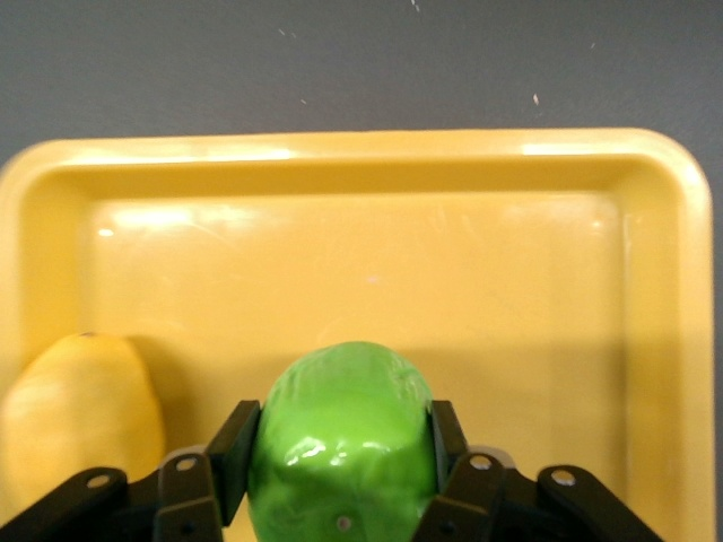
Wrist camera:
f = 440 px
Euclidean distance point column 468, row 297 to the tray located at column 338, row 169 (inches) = 4
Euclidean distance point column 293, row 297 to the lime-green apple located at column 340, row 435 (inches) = 4
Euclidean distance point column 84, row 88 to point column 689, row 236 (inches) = 12
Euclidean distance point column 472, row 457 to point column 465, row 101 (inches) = 7
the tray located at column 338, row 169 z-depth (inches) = 8
